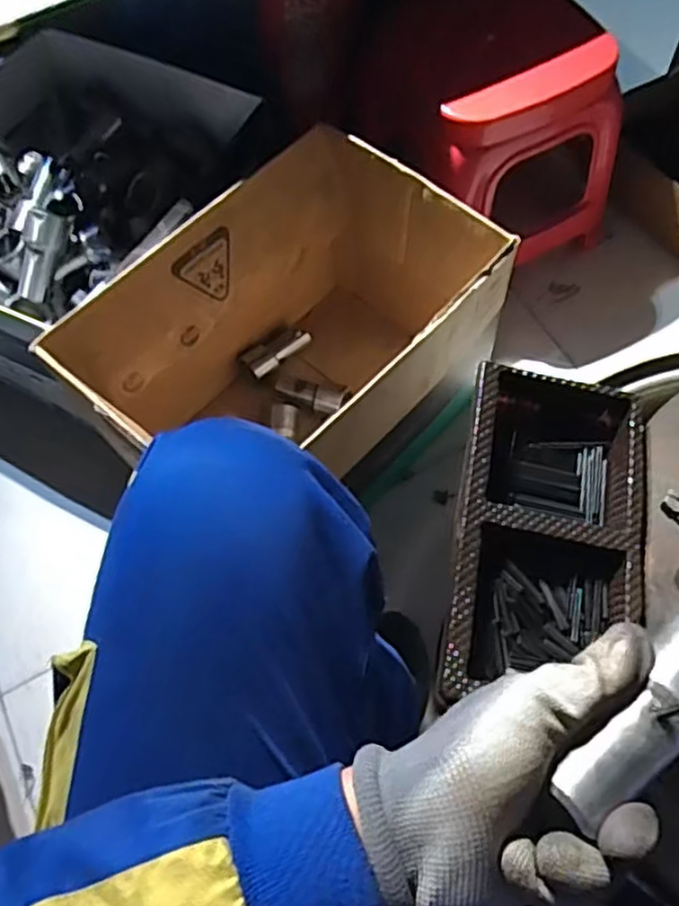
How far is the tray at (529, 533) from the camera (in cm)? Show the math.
Endpoints: (490, 361), (447, 706)
Actual span ~ 22.7 cm
Apparent span = sqrt((490 - 447)**2 + (706 - 361)**2) = 348 px
Focal length ~ 690 px
Depth = focal length * actual span / apparent span = 690 * 22.7 / 348 = 45.0 cm
